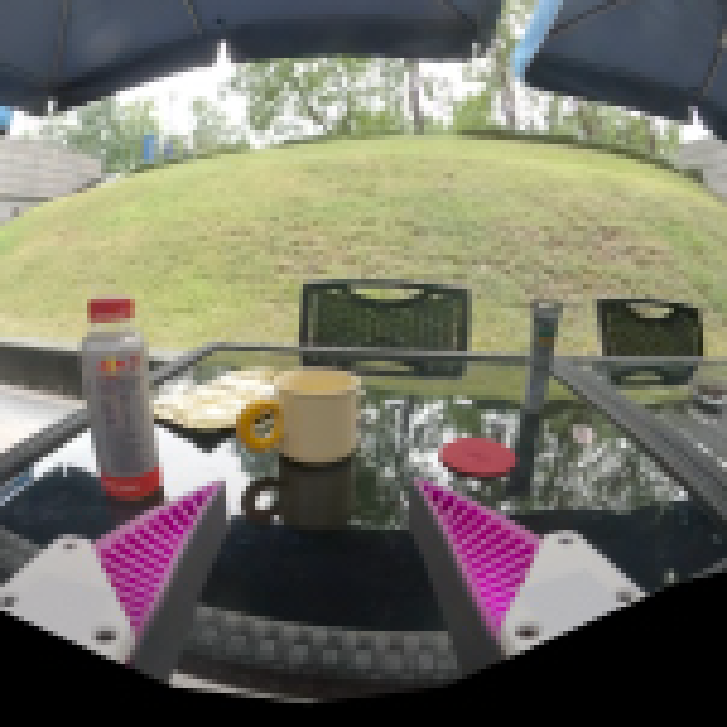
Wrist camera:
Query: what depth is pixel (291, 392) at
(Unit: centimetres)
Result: Pixel (291, 392) sits about 40.4 cm away.
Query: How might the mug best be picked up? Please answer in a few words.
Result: Grasp its handle and keep it level
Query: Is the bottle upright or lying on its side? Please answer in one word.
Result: Upright
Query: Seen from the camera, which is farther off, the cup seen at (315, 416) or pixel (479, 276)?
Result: The farther one is pixel (479, 276).
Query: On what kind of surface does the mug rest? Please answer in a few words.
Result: A dark, reflective tabletop
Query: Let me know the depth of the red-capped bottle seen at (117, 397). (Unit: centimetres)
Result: It's about 29.9 cm away.
